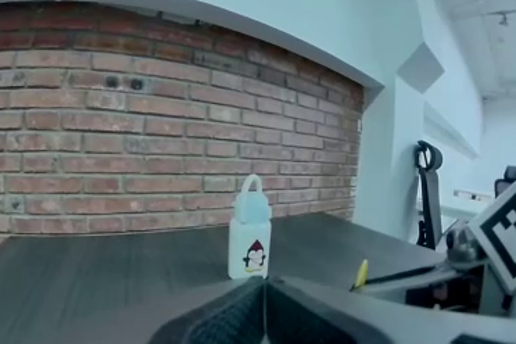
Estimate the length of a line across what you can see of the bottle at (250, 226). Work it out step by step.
True span ≈ 7.7 cm
Opposite edges: (231, 226), (271, 228)
Span in the image = √((271 − 231)² + (228 − 226)²) = 40 px
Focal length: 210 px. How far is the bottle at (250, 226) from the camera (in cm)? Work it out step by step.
Depth = focal length × true span / span in the image = 210 × 7.7 / 40 = 40.4 cm
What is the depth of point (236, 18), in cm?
53.7
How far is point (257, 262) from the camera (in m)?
0.393
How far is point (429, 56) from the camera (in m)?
0.837
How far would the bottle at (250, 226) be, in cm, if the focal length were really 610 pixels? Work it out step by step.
Depth = focal length × true span / span in the image = 610 × 7.7 / 40 = 117.4 cm
